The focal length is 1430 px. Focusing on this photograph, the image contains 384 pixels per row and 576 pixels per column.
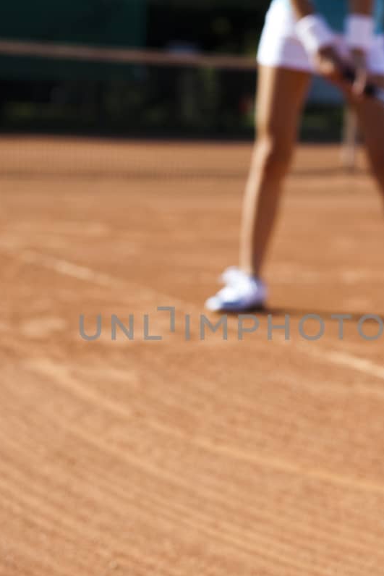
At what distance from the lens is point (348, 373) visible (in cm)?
476

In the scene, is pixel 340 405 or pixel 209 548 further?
pixel 340 405

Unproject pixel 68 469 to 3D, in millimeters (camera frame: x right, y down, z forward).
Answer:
(-315, 464, 3642)

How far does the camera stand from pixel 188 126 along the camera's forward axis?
2384 cm

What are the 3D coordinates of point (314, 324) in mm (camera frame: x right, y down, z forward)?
(482, 144, 5606)

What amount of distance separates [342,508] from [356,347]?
1858 mm

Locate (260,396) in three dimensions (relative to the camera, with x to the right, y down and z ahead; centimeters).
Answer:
(21, 34, 440)

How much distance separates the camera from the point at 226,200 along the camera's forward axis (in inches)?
479

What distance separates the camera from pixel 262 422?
4104 millimetres

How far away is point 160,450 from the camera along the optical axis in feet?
12.5

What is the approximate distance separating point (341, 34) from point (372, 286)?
64.3 inches

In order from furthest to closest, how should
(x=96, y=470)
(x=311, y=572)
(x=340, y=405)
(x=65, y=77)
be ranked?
(x=65, y=77) > (x=340, y=405) > (x=96, y=470) > (x=311, y=572)

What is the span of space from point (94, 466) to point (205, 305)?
2367 millimetres

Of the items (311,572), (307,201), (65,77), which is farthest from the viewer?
(65,77)

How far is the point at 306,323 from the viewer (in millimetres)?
5615

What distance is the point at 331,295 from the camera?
251 inches

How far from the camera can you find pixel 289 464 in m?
3.70

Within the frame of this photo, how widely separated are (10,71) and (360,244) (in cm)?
1478

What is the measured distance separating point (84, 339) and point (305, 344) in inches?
32.0

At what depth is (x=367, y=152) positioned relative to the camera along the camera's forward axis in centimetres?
560

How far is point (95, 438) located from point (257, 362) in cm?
107

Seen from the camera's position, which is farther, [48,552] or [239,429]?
[239,429]

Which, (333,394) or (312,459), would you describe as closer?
(312,459)
